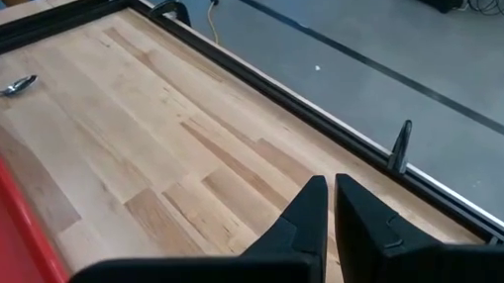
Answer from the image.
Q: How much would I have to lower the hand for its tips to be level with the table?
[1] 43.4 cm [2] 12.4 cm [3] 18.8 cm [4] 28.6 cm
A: 4
